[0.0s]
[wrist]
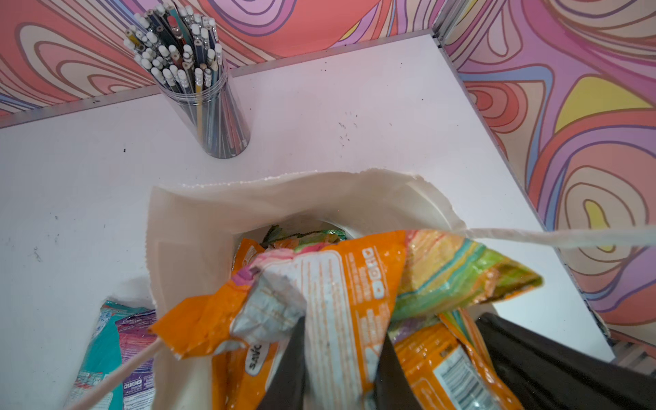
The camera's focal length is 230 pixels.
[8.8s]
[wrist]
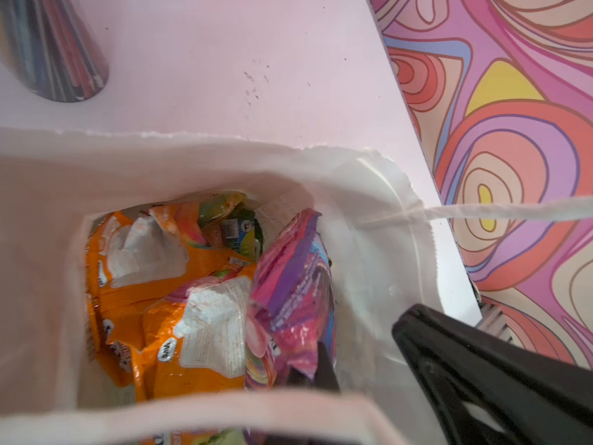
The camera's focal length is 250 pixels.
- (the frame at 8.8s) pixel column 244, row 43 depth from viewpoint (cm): 38.1
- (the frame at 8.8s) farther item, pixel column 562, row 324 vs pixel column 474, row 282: pixel column 474, row 282
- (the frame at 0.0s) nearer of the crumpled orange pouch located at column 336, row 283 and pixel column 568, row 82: crumpled orange pouch located at column 336, row 283
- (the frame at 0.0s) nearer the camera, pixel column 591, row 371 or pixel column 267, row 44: pixel column 591, row 371
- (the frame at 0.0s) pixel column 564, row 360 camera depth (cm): 8.4
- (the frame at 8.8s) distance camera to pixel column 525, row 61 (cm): 36.5
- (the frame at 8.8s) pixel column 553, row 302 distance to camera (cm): 44.4
